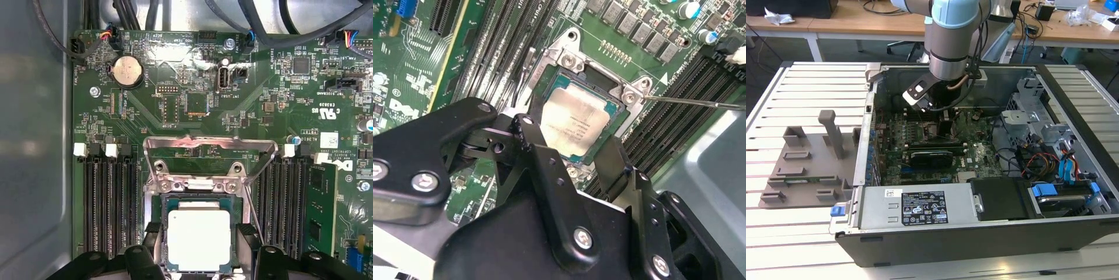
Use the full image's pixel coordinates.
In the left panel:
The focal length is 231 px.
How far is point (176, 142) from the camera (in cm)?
16.5
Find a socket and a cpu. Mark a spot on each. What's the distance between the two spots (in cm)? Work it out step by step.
Socket: at (198, 200), depth ≈ 15.9 cm
Cpu: at (198, 240), depth ≈ 15.5 cm
Difference across the image ≈ 2.6 cm
Depth difference = 15.9 − 15.5 = 0.4 cm
Straight-line distance = √(difference across the image² + depth difference²) = √(2.6² + 0.4²) = 2.6 cm
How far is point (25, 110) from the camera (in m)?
0.119
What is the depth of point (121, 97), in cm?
16.4
